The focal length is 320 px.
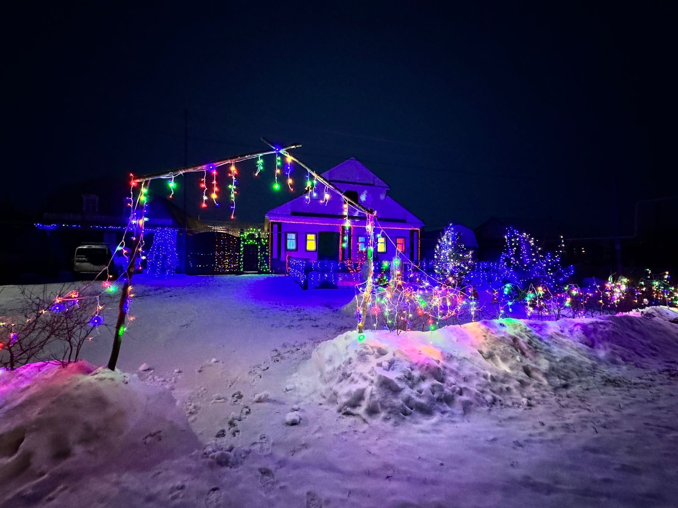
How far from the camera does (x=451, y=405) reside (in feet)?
13.6

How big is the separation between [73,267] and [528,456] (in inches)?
723

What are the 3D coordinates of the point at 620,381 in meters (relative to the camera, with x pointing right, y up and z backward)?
(4.61, -2.09, -5.19)

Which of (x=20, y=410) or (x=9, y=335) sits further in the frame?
(x=9, y=335)

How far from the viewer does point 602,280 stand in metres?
15.5

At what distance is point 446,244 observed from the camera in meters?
18.9

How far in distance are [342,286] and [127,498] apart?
12332mm

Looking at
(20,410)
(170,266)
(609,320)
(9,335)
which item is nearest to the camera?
(20,410)

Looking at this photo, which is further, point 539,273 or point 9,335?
point 539,273

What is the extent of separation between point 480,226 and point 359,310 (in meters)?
39.1

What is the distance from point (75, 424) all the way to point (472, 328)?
577 cm

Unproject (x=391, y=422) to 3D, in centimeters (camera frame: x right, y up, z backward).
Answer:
(63, -201, -376)

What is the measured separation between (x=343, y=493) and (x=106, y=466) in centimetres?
206

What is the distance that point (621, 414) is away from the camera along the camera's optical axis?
4.08m

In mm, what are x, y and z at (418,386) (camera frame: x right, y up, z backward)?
(1080, -1796, -4281)

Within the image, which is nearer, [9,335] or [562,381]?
[9,335]

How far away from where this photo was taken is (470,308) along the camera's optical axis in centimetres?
895

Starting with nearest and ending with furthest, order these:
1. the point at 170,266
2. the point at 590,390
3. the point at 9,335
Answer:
the point at 9,335 < the point at 590,390 < the point at 170,266

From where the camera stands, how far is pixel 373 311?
8.79 m

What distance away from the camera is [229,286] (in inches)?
534

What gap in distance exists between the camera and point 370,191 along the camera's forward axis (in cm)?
2252

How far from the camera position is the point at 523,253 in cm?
1650

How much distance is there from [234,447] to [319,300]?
8183mm
